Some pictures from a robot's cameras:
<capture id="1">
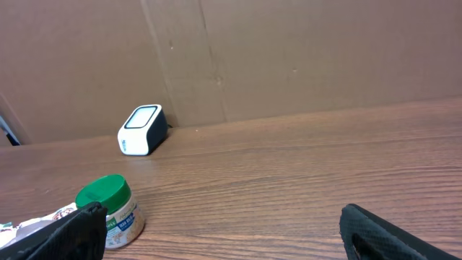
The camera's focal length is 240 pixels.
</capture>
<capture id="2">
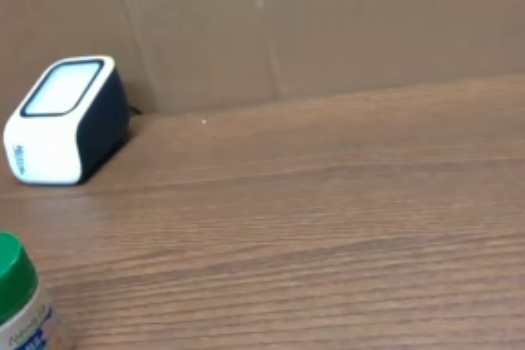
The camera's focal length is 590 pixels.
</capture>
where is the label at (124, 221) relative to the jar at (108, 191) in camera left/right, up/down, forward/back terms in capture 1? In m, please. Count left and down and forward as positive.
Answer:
-0.019, 0.043, 0.005
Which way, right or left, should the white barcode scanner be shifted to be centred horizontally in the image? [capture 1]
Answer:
right
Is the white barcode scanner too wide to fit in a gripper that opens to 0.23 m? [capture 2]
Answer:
No
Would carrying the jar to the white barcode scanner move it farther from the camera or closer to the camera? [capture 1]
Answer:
farther
